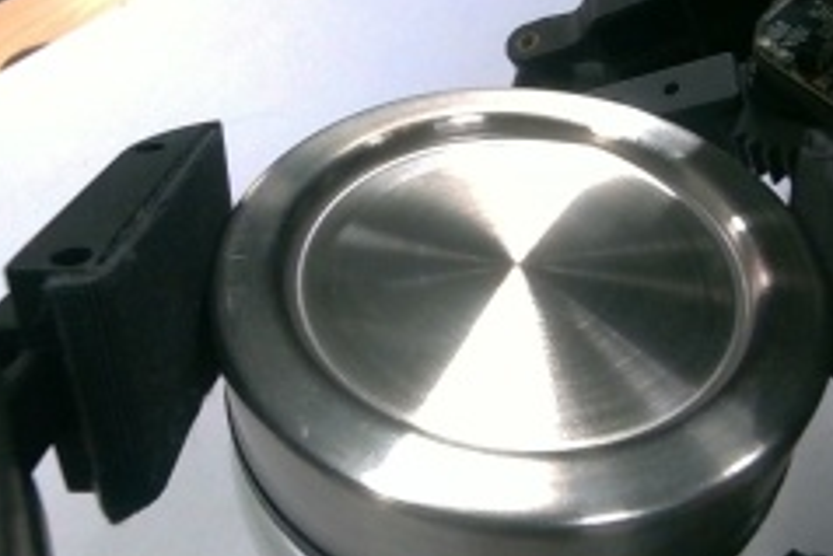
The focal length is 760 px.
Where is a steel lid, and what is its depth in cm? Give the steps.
Location: (519, 291)
Edge pixels: (231, 389), (823, 327)
Apparent size = sqrt((823 - 231)**2 + (389 - 327)**2) = 595 px
Real size ~ 6.6 cm
Distance from the camera = focal length * real size / apparent size = 760 * 6.6 / 595 = 8.4 cm
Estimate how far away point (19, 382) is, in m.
0.07
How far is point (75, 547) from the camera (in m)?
0.24
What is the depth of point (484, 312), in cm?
8.9
